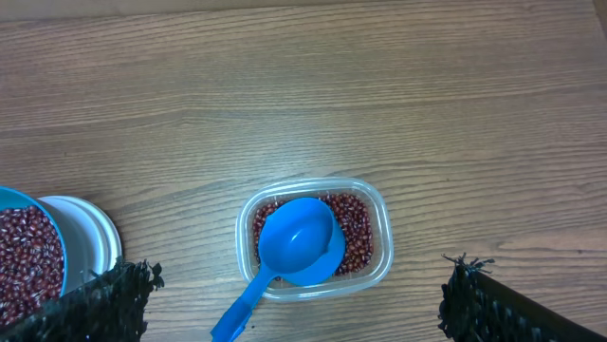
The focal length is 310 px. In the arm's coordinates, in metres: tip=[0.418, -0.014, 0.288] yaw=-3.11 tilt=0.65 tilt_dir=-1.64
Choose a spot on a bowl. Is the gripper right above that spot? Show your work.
Bowl: at (289, 190)
Spot straight below the gripper: (285, 252)
Gap right in the image ≈ 0.004 m
Gap up in the image ≈ 0.062 m
Image right, in the arm's axes = (cos(yaw), sin(yaw)) = (cos(-3.11), sin(-3.11)) = (-1.000, -0.032)
Image up, in the arm's axes = (-sin(yaw), cos(yaw)) = (0.032, -1.000)
Move = gap right × image right + gap up × image up = 0.004 × (-1.000, -0.032) + 0.062 × (0.032, -1.000) = (-0.002, -0.062) m
New position = tip + move = (0.418, -0.014) + (-0.002, -0.062) = (0.416, -0.076) m
Distance to move = √((-0.002)² + (-0.062)²) = 0.062 m
Lined up (within 0.02 m)? 0.062 ≥ 0.02, so no
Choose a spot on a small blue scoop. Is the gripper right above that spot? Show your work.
Small blue scoop: at (302, 241)
Spot straight below the gripper: (285, 252)
Gap right in the image ≈ 0.014 m
Gap up in the image ≈ 0.010 m
Image right, in the arm's axes = (cos(yaw), sin(yaw)) = (cos(-3.11), sin(-3.11)) = (-1.000, -0.032)
Image up, in the arm's axes = (-sin(yaw), cos(yaw)) = (0.032, -1.000)
Move = gap right × image right + gap up × image up = 0.014 × (-1.000, -0.032) + 0.010 × (0.032, -1.000) = (-0.014, -0.010) m
New position = tip + move = (0.418, -0.014) + (-0.014, -0.010) = (0.404, -0.024) m
Distance to move = √((-0.014)² + (-0.010)²) = 0.017 m
Lined up (within 0.02 m)? 0.017 < 0.02, so yes
